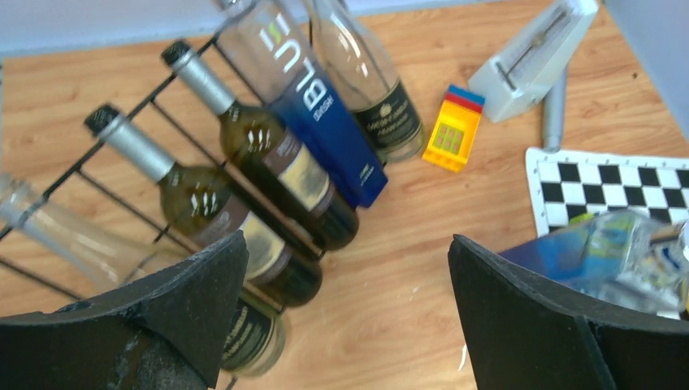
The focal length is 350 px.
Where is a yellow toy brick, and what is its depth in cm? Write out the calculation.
Location: (451, 141)
Opposite edges: (437, 122), (474, 136)
Size in pixels = sqrt((474 - 437)^2 + (136 - 122)^2) = 40 px
True size ≈ 6.3 cm
Depth = focal length * true size / size in pixels = 350 * 6.3 / 40 = 55.1 cm
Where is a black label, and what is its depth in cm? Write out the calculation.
Location: (391, 121)
Opposite edges: (369, 134), (412, 104)
Size in pixels = sqrt((412 - 369)^2 + (134 - 104)^2) = 52 px
True size ≈ 7.0 cm
Depth = focal length * true size / size in pixels = 350 * 7.0 / 52 = 47.1 cm
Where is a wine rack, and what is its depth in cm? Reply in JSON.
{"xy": [149, 101], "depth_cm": 31.5}
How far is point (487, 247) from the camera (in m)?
0.525
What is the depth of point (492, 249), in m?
0.524
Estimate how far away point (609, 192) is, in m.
0.579
